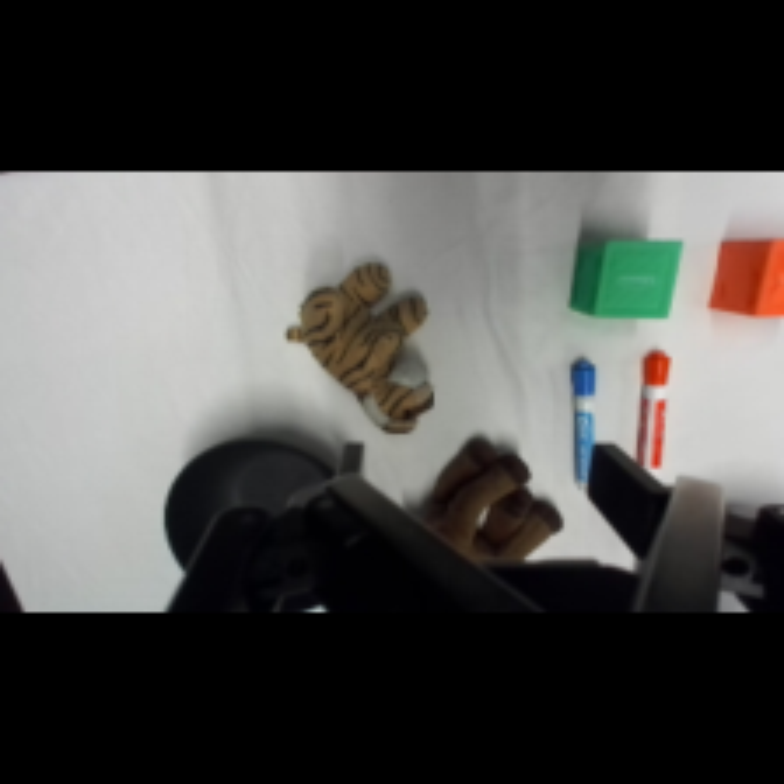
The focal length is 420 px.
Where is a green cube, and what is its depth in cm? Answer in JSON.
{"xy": [624, 274], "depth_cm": 32.0}
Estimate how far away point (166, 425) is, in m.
0.42
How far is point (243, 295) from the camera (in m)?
0.38
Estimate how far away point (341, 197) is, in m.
0.36
